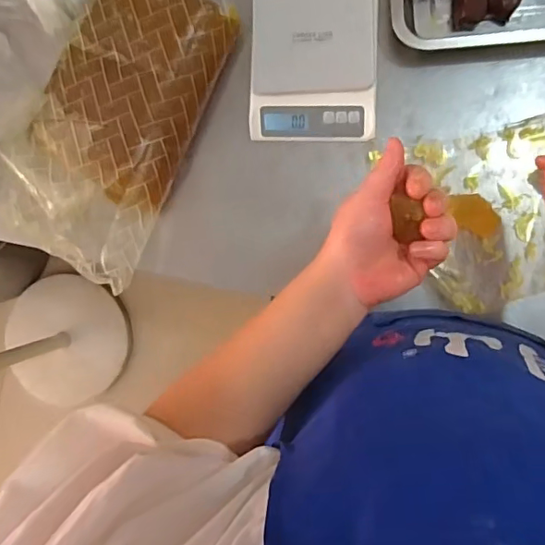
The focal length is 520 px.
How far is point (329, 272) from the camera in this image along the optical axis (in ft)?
1.299

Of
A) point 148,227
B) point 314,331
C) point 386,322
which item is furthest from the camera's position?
point 148,227

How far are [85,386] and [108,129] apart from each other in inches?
44.75

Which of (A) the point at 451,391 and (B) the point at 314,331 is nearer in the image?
(A) the point at 451,391

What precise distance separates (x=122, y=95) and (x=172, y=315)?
100.9 centimetres

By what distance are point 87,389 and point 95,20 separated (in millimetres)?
1189

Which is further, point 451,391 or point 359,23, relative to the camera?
point 359,23

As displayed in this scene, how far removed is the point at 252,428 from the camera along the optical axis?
0.381 metres

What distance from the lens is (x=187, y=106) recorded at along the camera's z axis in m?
0.595

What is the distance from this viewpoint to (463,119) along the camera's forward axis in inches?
22.76

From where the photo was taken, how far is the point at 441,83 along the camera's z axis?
0.587 m

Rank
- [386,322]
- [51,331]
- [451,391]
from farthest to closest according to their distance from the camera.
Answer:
[51,331] > [386,322] > [451,391]

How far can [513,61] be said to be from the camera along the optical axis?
22.72 inches

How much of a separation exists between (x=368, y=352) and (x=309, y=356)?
0.049 metres

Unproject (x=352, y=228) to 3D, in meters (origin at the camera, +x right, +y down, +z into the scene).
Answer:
(0.061, -0.035, 0.390)

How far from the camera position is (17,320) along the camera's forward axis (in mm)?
1593

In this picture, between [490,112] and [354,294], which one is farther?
[490,112]

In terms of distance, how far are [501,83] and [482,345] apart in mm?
342

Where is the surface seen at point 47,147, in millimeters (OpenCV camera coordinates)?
(-263, -151, 622)

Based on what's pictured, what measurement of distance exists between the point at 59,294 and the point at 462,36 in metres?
1.446

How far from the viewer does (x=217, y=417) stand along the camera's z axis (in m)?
0.376

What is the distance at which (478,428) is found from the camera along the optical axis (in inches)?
10.34

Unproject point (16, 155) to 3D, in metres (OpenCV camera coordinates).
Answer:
(-0.289, -0.137, 0.603)
